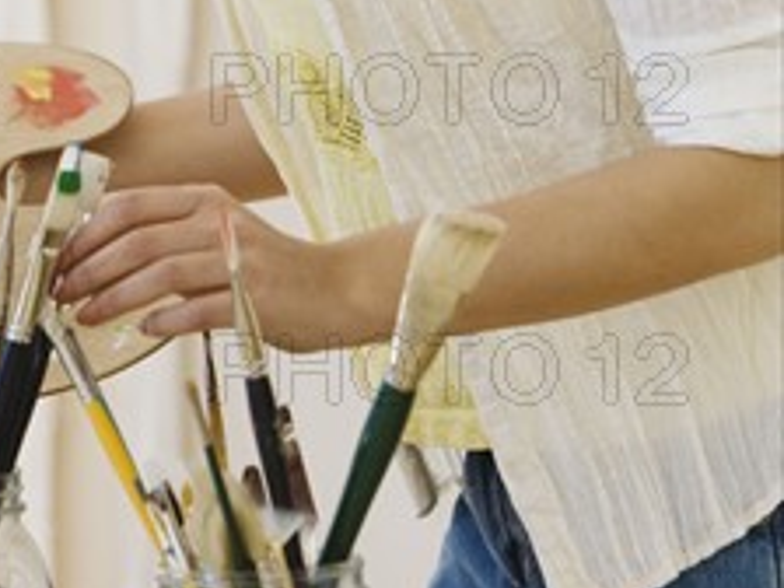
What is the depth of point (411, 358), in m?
2.63
